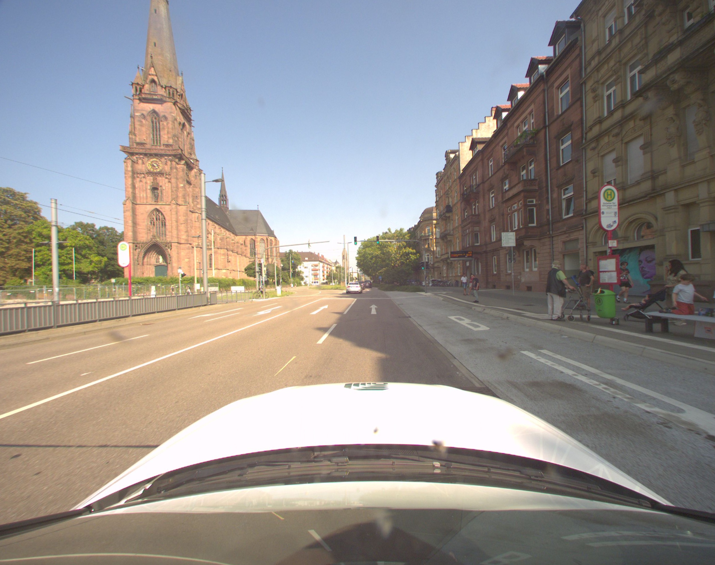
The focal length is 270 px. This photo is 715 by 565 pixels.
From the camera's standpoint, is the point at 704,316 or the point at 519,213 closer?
the point at 704,316

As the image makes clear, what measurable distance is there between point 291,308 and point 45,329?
368 inches

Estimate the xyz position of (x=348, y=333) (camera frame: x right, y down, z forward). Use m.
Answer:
(-0.40, 1.54, 7.90)

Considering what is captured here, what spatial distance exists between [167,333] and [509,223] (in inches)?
978

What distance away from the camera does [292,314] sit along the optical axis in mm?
12556

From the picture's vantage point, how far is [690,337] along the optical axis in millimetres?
5290

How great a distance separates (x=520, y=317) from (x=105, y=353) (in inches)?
446

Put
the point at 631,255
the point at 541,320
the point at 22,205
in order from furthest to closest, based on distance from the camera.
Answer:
the point at 22,205, the point at 631,255, the point at 541,320

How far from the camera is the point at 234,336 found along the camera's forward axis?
7.66 m

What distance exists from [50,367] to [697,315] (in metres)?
13.0

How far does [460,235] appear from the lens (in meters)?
38.9

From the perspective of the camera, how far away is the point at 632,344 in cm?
485

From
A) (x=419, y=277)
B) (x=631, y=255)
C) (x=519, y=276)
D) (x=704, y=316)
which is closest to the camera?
(x=704, y=316)

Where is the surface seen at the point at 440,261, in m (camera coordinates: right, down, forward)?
(14.48, -3.62, 49.56)

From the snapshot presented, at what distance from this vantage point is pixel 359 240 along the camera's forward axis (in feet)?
90.4

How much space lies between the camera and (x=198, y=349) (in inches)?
243

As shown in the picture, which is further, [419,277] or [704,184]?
[419,277]

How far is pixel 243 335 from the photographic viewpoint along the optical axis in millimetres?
7746

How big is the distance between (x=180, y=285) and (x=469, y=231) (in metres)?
51.8

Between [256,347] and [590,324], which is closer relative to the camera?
[256,347]

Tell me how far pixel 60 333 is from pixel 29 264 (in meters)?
56.9

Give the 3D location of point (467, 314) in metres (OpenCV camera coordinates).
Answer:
(4.24, 1.33, 10.80)

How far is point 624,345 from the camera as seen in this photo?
4986 mm
